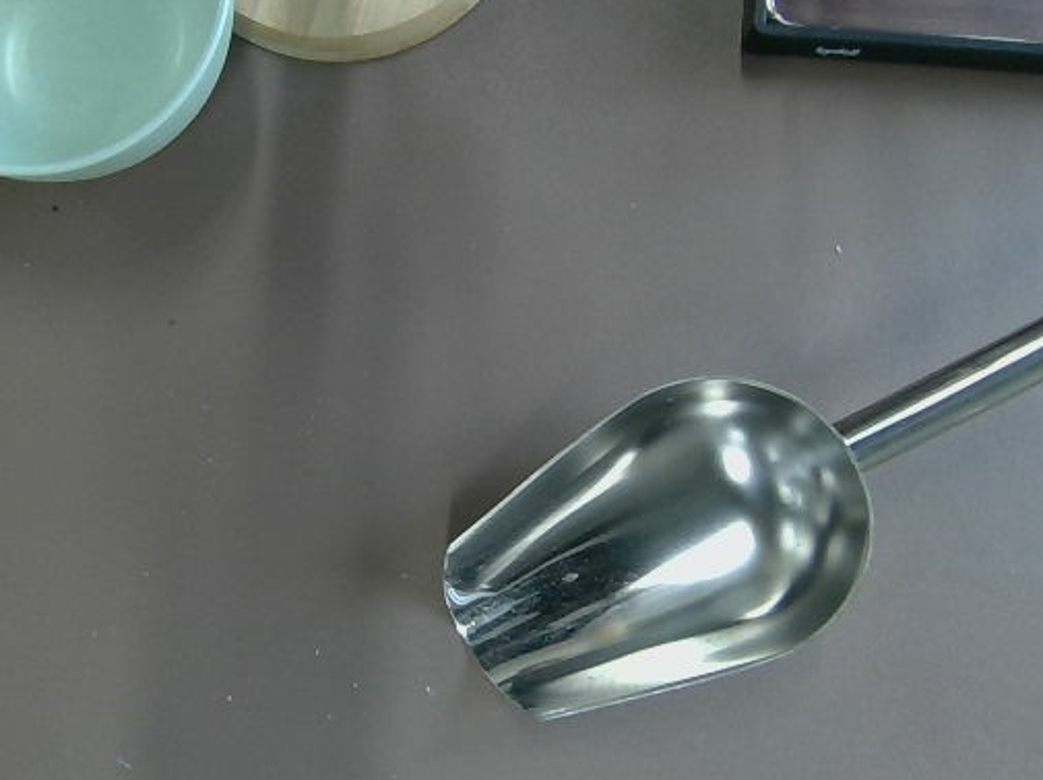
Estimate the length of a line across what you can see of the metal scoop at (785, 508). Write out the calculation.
True size ≈ 8.6 cm
Opposite edges: (749, 383), (820, 626)
Size in the image = sqrt((820 - 749)^2 + (626 - 383)^2) = 253 px
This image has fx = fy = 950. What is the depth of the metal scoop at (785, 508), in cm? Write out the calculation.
Depth = focal length * true size / size in the image = 950 * 8.6 / 253 = 32.3 cm
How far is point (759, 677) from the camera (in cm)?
35.0
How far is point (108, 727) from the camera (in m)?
0.360
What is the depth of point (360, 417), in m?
0.361
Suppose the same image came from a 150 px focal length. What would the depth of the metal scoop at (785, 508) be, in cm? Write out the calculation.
Depth = focal length * true size / size in the image = 150 * 8.6 / 253 = 5.1 cm
